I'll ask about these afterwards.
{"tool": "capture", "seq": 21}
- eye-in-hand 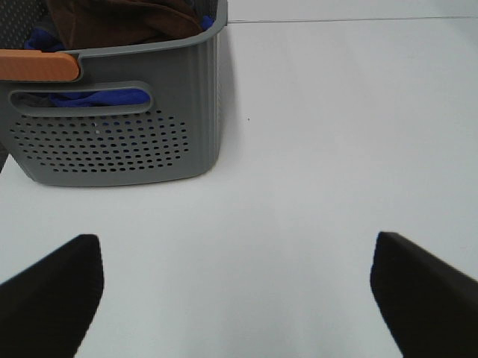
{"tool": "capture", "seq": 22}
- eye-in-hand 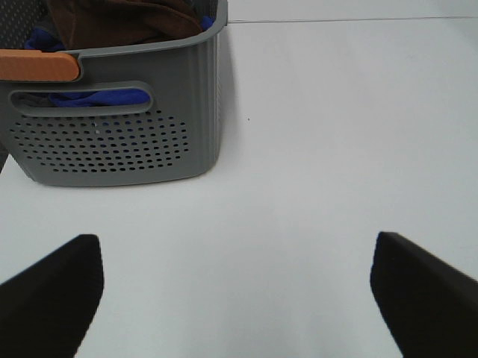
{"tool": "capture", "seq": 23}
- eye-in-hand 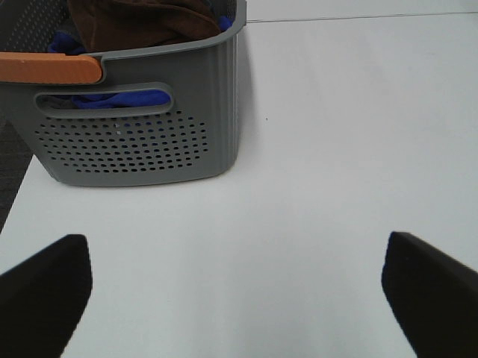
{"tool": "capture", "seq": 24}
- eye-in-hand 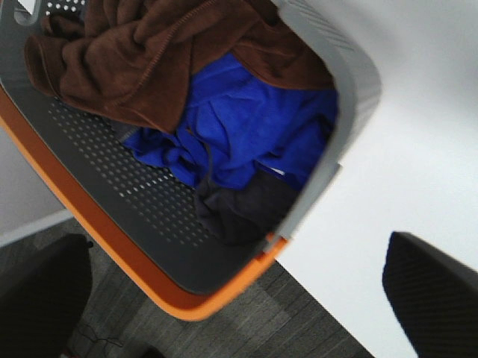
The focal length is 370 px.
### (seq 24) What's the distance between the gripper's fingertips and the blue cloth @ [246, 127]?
It's 10.9 inches.

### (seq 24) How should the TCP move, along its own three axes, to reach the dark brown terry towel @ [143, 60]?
You'd move 3.6 inches to the left, 1.4 inches up and 11.4 inches forward.

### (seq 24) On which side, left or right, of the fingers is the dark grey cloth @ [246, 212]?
Easy: right.

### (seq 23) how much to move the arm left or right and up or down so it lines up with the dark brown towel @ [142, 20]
Move 4.7 inches to the left and 2.9 inches up to align with the dark brown towel @ [142, 20].

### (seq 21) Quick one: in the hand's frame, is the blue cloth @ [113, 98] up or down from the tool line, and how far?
0.3 inches up in the tool frame.

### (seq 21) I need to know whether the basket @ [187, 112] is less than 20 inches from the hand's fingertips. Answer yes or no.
Yes.

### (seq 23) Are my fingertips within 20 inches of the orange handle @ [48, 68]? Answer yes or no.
Yes.

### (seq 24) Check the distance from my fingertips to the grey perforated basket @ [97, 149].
Estimated at 14.4 inches.

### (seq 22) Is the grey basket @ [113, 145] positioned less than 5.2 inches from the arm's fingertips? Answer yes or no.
No.

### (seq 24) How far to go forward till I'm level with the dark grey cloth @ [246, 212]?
About 10.5 inches along the axis.

